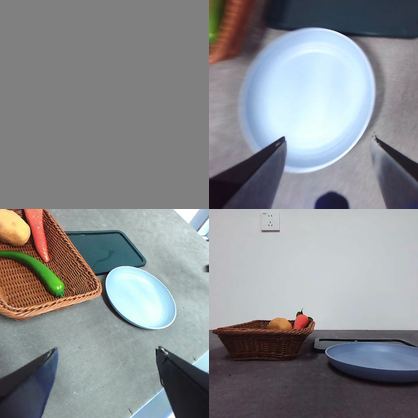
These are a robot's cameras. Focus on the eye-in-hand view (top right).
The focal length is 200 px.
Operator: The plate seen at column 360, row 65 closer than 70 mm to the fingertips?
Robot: Nope.
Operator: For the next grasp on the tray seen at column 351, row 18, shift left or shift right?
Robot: Right.
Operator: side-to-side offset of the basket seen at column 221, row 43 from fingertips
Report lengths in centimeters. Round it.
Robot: Left: 16 cm.
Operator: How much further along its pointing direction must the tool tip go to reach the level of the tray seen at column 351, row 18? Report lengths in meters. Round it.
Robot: 0.22 m.
